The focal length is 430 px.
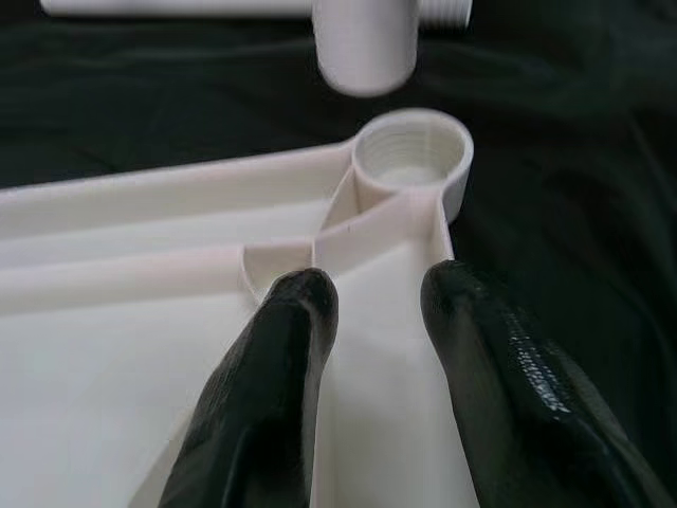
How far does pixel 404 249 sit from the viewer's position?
180mm

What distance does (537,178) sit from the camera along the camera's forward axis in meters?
0.200

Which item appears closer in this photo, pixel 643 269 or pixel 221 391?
pixel 221 391

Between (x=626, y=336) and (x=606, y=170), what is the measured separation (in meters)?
0.084

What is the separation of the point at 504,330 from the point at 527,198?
0.475ft

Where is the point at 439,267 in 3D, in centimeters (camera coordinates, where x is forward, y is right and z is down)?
(9.5, 2.2, 0.3)

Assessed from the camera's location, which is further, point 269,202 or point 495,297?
point 269,202

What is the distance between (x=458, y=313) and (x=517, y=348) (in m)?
0.015

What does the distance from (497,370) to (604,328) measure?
12.3cm

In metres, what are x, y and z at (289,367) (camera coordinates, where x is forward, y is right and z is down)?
(0.065, -0.008, 0.017)

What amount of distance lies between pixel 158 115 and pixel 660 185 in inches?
10.59

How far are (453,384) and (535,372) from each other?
0.91 inches

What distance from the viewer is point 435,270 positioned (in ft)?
0.310

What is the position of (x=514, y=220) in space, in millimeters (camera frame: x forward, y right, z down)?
(188, 75, -15)

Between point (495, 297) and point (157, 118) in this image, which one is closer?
point (495, 297)

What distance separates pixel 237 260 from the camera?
0.580 ft

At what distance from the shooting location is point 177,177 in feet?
0.687

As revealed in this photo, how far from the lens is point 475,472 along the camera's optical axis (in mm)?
71

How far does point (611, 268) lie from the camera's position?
0.172 m

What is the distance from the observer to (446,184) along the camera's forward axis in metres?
0.182

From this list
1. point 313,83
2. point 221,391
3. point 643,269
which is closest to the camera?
point 221,391

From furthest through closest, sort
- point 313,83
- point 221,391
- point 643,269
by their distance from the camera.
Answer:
point 313,83, point 643,269, point 221,391

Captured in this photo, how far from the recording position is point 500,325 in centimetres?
6.8
